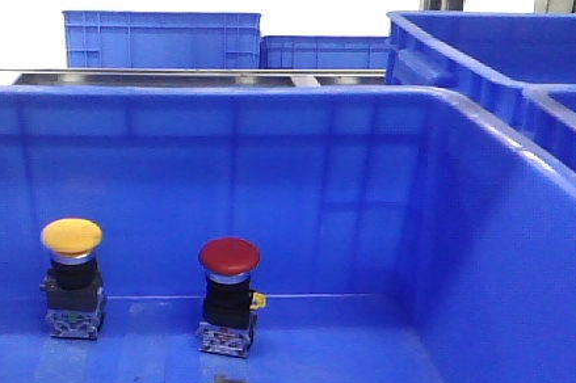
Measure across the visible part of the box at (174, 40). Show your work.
True span ~ 41.9 cm
Opposite edges: (65, 39), (258, 41)
Apparent span = sqrt((258 - 65)**2 + (41 - 39)**2) = 193 px
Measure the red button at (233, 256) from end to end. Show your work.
True span ~ 3.7 cm
Opposite edges: (200, 256), (259, 256)
Apparent span = 259 - 200 = 59 px
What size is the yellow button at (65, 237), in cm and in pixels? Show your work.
True span ~ 3.8 cm
Opposite edges: (41, 237), (101, 237)
Apparent span = 101 - 41 = 60 px
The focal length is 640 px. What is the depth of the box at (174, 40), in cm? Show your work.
Depth = focal length * true span / apparent span = 640 * 41.9 / 193 = 138.9 cm
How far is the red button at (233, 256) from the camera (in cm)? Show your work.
Depth = focal length * true span / apparent span = 640 * 3.7 / 59 = 40.1 cm
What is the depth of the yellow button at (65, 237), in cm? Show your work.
Depth = focal length * true span / apparent span = 640 * 3.8 / 60 = 40.5 cm
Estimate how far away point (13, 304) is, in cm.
48.0
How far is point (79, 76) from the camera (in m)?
1.075
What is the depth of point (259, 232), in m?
0.467
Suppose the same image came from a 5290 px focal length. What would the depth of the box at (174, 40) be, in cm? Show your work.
Depth = focal length * true span / apparent span = 5290 * 41.9 / 193 = 1148.5 cm
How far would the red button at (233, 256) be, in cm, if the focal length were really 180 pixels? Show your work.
Depth = focal length * true span / apparent span = 180 * 3.7 / 59 = 11.3 cm
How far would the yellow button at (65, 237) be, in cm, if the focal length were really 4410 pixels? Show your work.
Depth = focal length * true span / apparent span = 4410 * 3.8 / 60 = 279.3 cm
